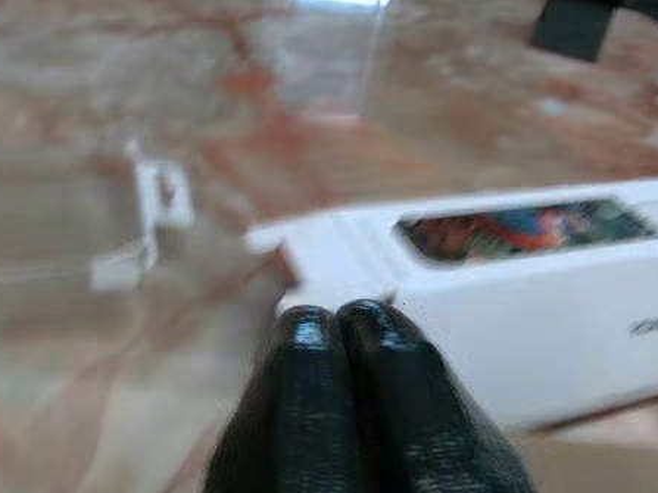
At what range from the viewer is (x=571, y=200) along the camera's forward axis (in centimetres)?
30.0

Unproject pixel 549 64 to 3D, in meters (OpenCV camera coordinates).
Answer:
(0.207, -0.172, 0.586)

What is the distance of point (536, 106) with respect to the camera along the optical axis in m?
0.491

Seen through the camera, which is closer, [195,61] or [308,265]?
[308,265]

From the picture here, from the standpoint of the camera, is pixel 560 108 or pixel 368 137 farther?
pixel 560 108

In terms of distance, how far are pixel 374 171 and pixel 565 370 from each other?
0.570ft

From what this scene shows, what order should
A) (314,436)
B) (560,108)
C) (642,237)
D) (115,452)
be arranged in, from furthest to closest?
1. (560,108)
2. (642,237)
3. (115,452)
4. (314,436)

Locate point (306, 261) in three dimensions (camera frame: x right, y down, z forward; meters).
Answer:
(-0.009, 0.006, 0.232)

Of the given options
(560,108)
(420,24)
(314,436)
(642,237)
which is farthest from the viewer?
(420,24)

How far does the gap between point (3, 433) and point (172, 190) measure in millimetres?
134

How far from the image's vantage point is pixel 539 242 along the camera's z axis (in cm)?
26.5

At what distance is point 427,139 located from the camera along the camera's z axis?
40.7 cm

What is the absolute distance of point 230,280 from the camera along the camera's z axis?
10.17 inches

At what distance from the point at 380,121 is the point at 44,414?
29.6 cm

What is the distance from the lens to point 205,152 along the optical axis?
34.2 centimetres

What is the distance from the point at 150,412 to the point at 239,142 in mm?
200

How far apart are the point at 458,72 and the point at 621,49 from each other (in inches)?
10.26

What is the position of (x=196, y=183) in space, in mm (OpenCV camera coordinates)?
(-70, -33, 314)

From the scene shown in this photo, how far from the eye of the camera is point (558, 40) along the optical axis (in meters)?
0.622

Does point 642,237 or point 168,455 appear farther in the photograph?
point 642,237

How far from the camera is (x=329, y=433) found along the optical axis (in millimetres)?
64

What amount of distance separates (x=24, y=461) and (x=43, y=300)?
0.237 feet

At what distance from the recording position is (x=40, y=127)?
336mm
